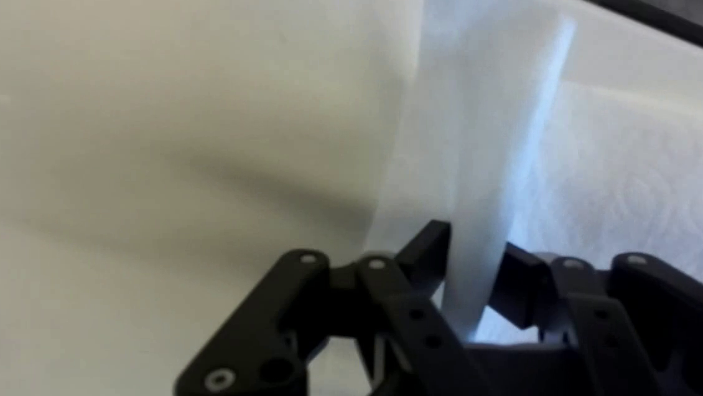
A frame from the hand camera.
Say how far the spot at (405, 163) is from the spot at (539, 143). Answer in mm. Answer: Somewhere around 53 millimetres.
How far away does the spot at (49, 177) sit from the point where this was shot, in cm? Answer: It's about 19.8 centimetres away.
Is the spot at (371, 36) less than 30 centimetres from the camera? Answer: Yep
